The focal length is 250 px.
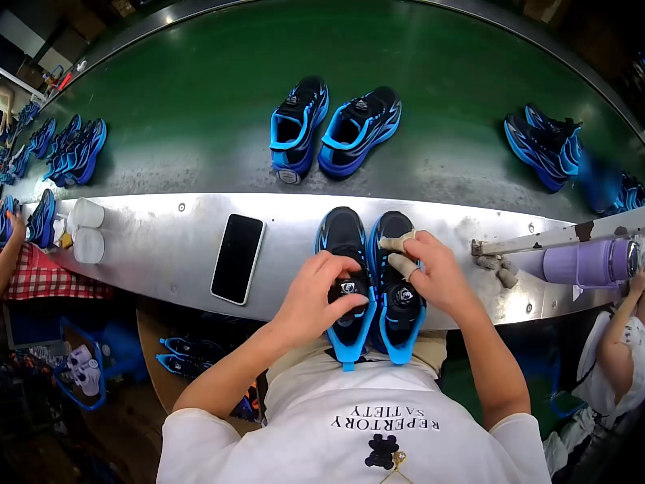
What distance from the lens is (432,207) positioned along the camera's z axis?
2.834 ft

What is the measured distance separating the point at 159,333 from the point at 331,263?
752 millimetres

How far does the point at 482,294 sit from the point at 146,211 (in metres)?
0.751

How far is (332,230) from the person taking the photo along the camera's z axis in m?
0.388

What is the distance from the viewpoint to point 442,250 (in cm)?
27.6

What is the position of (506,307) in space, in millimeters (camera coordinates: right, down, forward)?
(385, 138, 402)

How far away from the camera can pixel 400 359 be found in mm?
312

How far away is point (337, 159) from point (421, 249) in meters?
0.215

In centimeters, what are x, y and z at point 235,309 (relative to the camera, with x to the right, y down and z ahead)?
(-16.0, 12.6, 43.2)

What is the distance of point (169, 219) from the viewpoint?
0.462 m

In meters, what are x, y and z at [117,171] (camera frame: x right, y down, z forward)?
(-0.594, -0.202, 0.518)

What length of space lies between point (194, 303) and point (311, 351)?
0.247 m

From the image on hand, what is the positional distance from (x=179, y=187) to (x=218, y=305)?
284 millimetres

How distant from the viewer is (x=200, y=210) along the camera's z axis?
18.15 inches

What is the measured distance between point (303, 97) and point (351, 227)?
254 mm

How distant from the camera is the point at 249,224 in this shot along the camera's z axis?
434mm

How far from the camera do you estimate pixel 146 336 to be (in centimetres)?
63.3

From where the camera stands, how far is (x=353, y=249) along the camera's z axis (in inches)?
14.44
